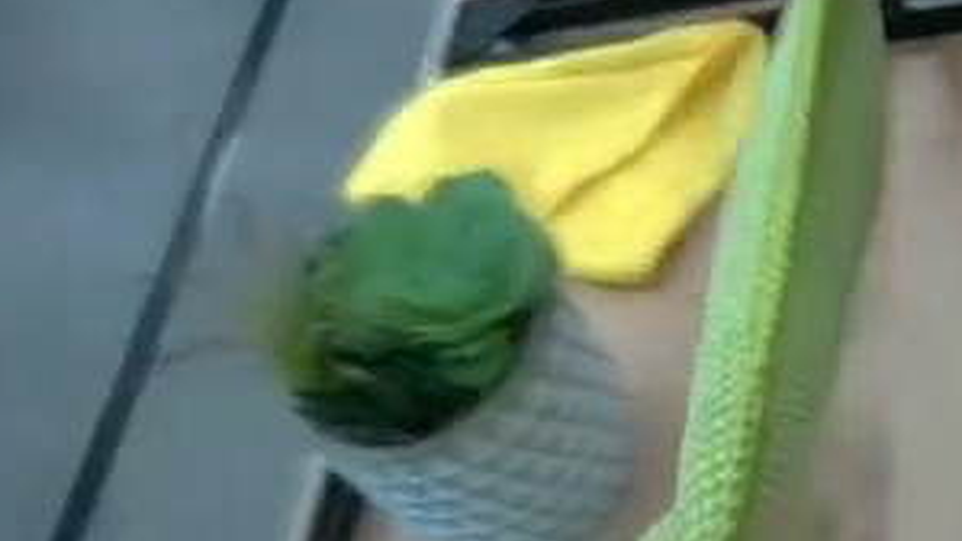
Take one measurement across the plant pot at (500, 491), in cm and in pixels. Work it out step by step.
Physical size: about 11.4 cm
Opposite edges: (403, 523), (622, 392)
Size in the image = sqrt((622 - 403)^2 + (523 - 392)^2) = 255 px
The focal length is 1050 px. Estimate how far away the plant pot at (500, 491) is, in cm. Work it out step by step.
Distance from the camera = focal length * physical size / size in the image = 1050 * 11.4 / 255 = 46.9 cm
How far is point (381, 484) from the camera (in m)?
0.427
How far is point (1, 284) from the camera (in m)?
2.179
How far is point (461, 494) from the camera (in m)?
0.433
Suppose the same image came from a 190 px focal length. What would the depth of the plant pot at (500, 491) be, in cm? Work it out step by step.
Distance from the camera = focal length * physical size / size in the image = 190 * 11.4 / 255 = 8.5 cm
